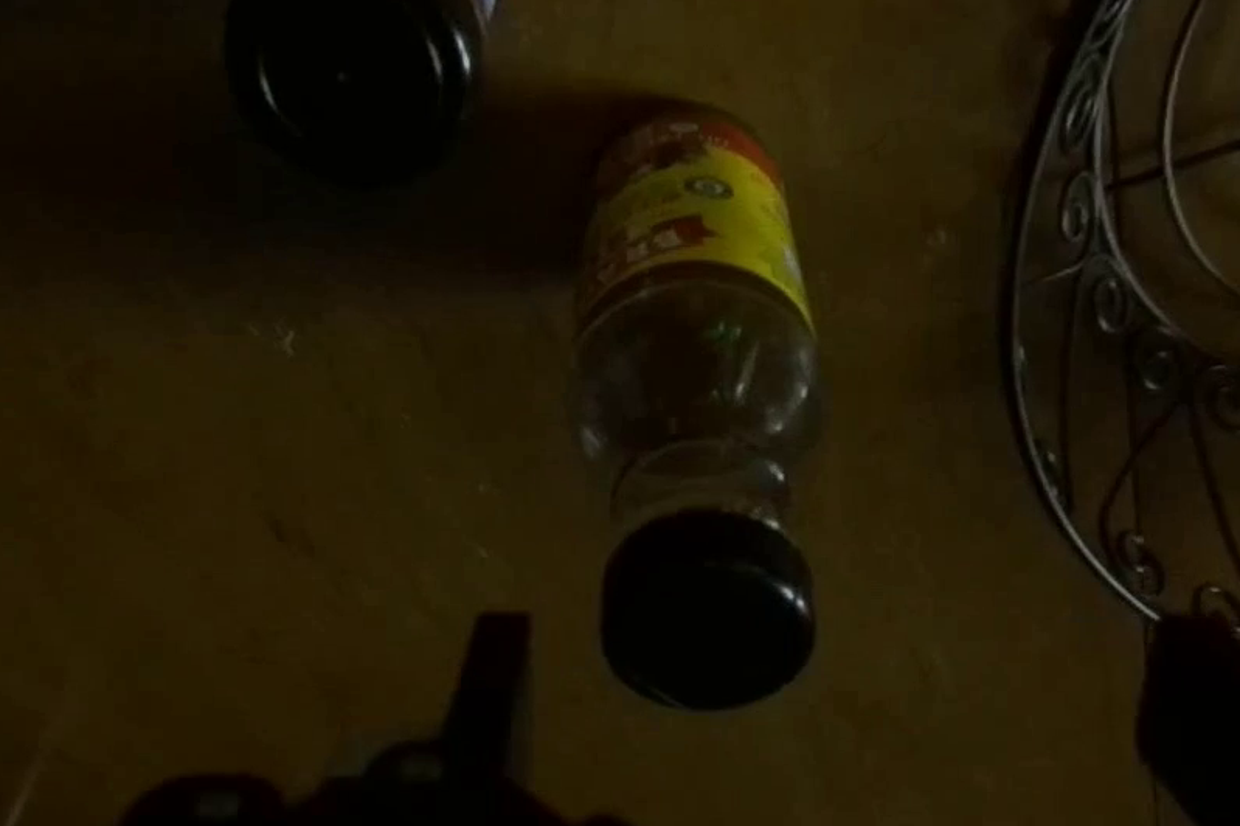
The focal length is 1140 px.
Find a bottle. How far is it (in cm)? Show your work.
Pixel: (696, 340)
Edge pixels: (573, 407), (818, 407)
Size in pixels = 818 - 573 = 245 px
Physical size: about 5.5 cm
Distance from the camera = focal length * physical size / size in pixels = 1140 * 5.5 / 245 = 25.6 cm
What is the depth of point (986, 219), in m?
0.36
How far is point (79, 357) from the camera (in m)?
0.41
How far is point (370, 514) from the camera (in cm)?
44.6
